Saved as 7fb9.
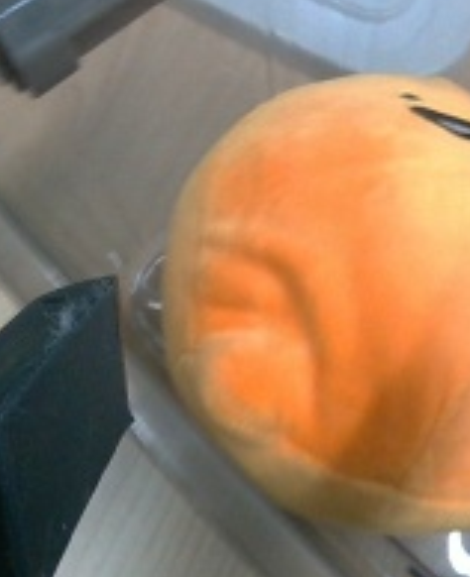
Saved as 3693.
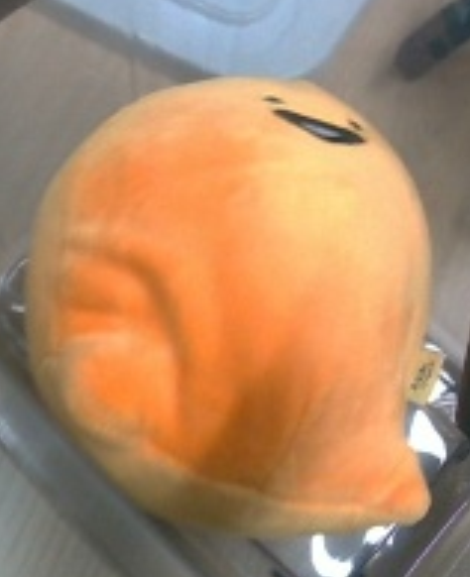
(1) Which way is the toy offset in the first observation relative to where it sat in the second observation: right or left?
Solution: Right
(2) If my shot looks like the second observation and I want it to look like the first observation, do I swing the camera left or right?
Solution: Left
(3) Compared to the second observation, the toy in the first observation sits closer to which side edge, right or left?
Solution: Right
